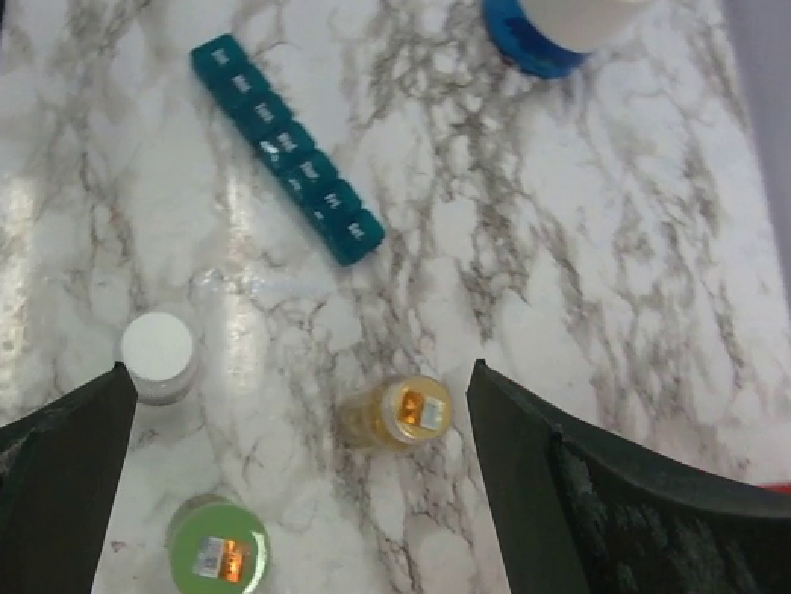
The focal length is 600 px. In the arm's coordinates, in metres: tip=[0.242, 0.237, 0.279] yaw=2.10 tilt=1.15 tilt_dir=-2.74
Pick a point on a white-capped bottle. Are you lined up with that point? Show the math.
White-capped bottle: pixel (156, 356)
Going straight down, the gripper lands at: (206, 437)
Offset right in the picture ~ -0.036 m
Offset up in the picture ~ 0.039 m
Picture right, in the arm's axes = (cos(yaw), sin(yaw)) = (cos(2.10), sin(2.10)) = (-0.505, 0.863)
Picture up, in the arm's axes = (-sin(yaw), cos(yaw)) = (-0.863, -0.505)
Move = offset right * picture right + offset up * picture up = -0.036 * (-0.505, 0.863) + 0.039 * (-0.863, -0.505) = (-0.015, -0.051) m
Goal = tip + move = (0.242, 0.237) + (-0.015, -0.051) = (0.227, 0.186) m
Distance to move = sqrt((-0.015)**2 + (-0.051)**2) = 0.053 m
Lined up (within 0.02 m)? 0.053 >= 0.02, so no
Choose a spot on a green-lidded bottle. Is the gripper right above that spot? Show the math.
Green-lidded bottle: pixel (217, 553)
Going straight down, the gripper lands at: (206, 437)
Offset right in the picture ~ -0.002 m
Offset up in the picture ~ -0.060 m
Picture right, in the arm's axes = (cos(yaw), sin(yaw)) = (cos(2.10), sin(2.10)) = (-0.505, 0.863)
Picture up, in the arm's axes = (-sin(yaw), cos(yaw)) = (-0.863, -0.505)
Move = offset right * picture right + offset up * picture up = -0.002 * (-0.505, 0.863) + (-0.060) * (-0.863, -0.505) = (0.053, 0.029) m
Goal = tip + move = (0.242, 0.237) + (0.053, 0.029) = (0.295, 0.266) m
Distance to move = sqrt(0.053**2 + 0.029**2) = 0.060 m
Lined up (within 0.02 m)? 0.060 >= 0.02, so no
